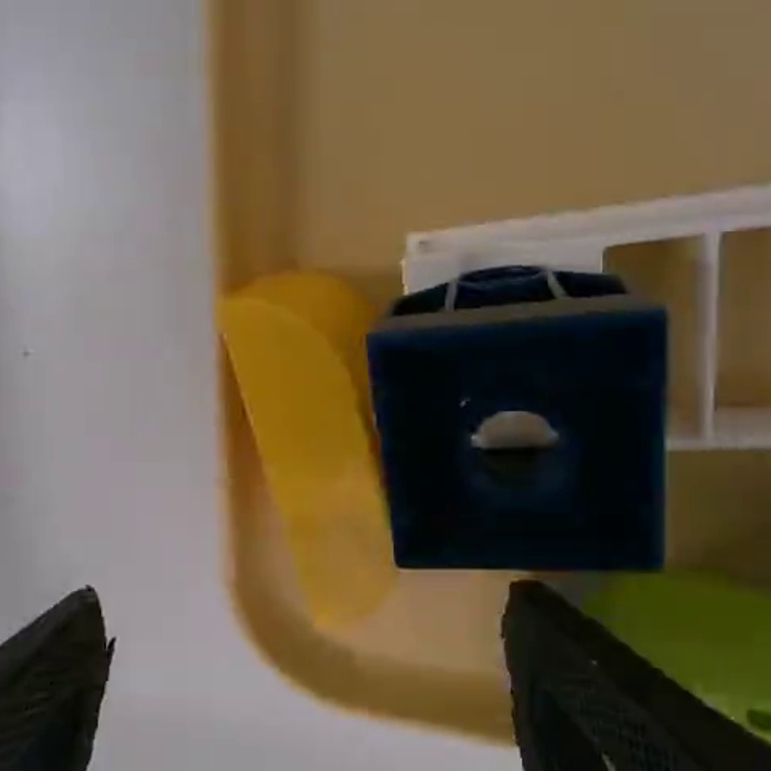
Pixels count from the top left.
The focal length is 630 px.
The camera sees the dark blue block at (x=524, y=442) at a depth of 9.7 centimetres.
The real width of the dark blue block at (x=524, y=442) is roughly 4.2 centimetres.
